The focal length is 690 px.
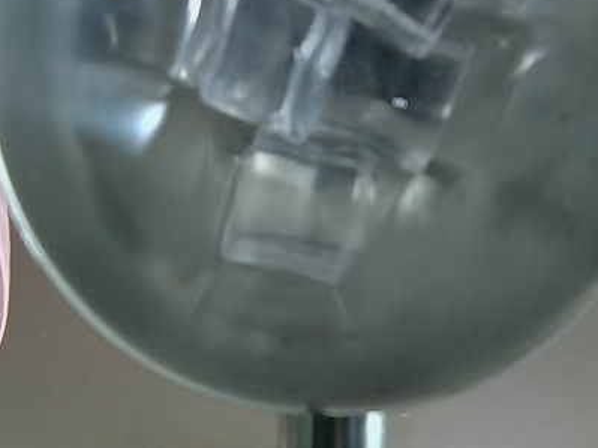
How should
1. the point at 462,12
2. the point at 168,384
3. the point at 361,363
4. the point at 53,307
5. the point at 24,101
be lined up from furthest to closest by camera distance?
the point at 168,384 → the point at 53,307 → the point at 462,12 → the point at 24,101 → the point at 361,363

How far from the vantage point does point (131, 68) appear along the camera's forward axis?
12.1cm

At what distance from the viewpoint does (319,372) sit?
0.281ft

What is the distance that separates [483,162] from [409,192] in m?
0.017

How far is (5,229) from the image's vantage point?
0.798 ft

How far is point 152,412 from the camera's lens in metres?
0.411

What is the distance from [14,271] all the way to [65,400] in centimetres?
9.7

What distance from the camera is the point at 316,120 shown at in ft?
0.410

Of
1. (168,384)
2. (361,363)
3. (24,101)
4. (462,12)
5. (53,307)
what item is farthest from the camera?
(168,384)

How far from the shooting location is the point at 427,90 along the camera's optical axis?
0.135 metres

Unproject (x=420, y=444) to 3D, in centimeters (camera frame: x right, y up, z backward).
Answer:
(7.9, -14.4, -45.5)

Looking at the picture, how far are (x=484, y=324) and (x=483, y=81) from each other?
52 mm

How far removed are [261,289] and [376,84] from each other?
0.174 ft

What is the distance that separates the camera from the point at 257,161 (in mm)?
117

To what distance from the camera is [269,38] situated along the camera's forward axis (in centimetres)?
13.0

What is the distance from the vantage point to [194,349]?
9.0 cm

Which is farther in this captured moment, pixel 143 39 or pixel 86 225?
pixel 143 39

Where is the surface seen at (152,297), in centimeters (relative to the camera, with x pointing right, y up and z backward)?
(-2.1, -1.0, -9.7)

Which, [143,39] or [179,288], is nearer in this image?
[179,288]

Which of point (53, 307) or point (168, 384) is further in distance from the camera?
point (168, 384)

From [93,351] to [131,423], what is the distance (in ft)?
0.208

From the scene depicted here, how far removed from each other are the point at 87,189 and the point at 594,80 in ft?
0.344

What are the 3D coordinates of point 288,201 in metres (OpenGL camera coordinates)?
(-0.002, 0.004, -0.112)
